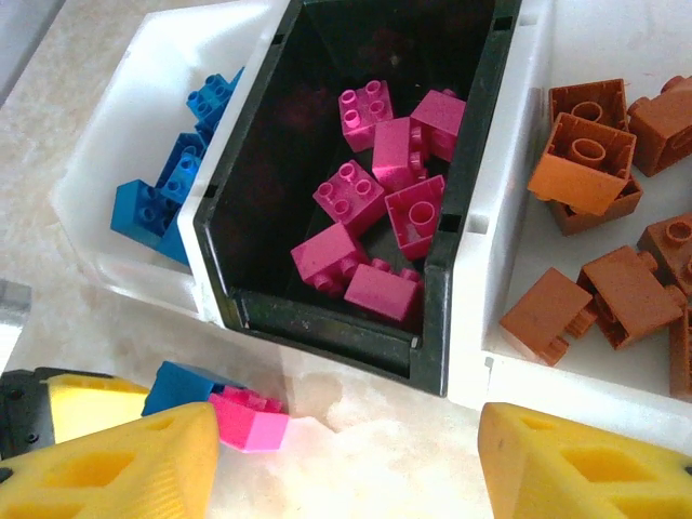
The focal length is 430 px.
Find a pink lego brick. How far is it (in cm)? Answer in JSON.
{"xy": [351, 197], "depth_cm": 23.5}
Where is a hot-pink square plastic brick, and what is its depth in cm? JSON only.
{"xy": [328, 258], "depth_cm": 21.2}
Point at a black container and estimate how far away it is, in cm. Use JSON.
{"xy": [332, 45], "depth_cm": 23.9}
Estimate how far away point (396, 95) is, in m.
0.265
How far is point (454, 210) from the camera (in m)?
0.147
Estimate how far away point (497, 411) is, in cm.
8.4
